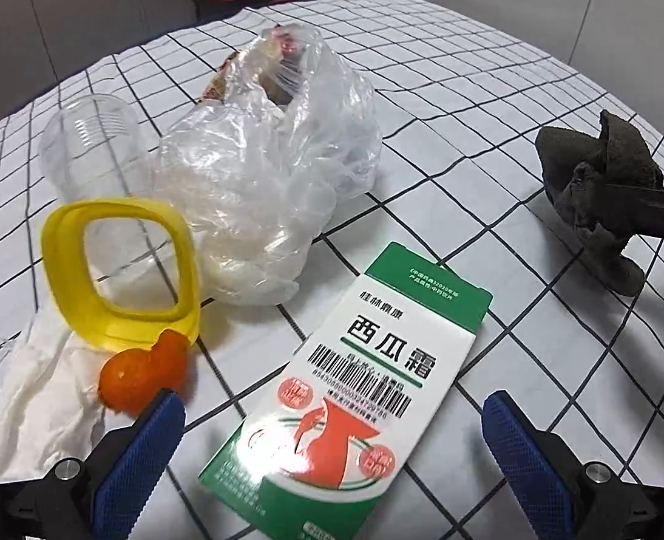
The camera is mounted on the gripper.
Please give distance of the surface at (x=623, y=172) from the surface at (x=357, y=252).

~12.9cm

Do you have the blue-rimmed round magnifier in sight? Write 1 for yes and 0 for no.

0

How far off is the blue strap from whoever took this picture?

I don't see the blue strap anywhere in the frame.

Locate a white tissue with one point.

(x=35, y=404)

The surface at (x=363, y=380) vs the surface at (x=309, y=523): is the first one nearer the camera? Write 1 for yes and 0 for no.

0

